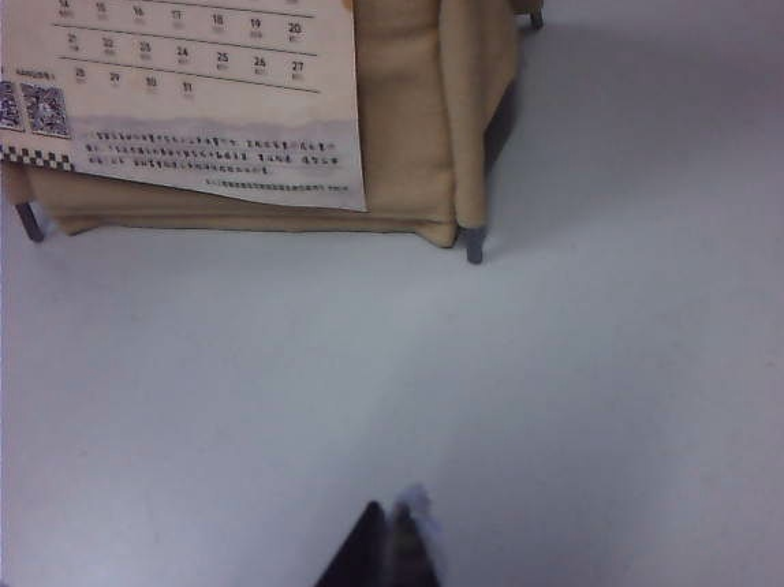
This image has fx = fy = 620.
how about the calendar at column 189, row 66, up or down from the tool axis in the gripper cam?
Up.
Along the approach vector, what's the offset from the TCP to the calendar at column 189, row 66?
137 mm.
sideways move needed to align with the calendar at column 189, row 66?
Left by 74 mm.
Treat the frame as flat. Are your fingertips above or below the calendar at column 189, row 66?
Below.
